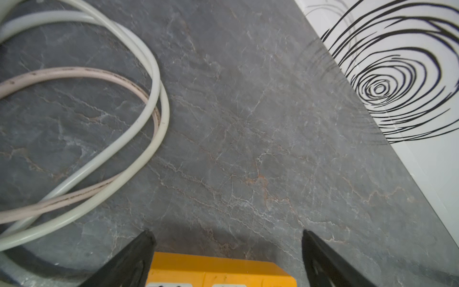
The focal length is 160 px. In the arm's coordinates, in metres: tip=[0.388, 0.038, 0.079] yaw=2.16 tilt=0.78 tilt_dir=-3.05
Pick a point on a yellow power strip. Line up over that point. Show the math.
Yellow power strip: at (176, 270)
Spot straight below the gripper: (194, 214)
Error right in the picture ≈ -0.021 m
Error up in the picture ≈ -0.031 m
Picture right, in the arm's axes = (cos(yaw), sin(yaw)) = (cos(2.16), sin(2.16)) = (-0.556, 0.831)
Picture up, in the arm's axes = (-sin(yaw), cos(yaw)) = (-0.831, -0.556)
Move = error right * picture right + error up * picture up = -0.021 * (-0.556, 0.831) + (-0.031) * (-0.831, -0.556) = (0.037, 0.000) m
New position = tip + move = (0.388, 0.038) + (0.037, 0.000) = (0.425, 0.038) m
Length of the move = sqrt(0.037^2 + 0.000^2) = 0.037 m
Lined up before the move (within 0.02 m)? 0.037 >= 0.02, so no
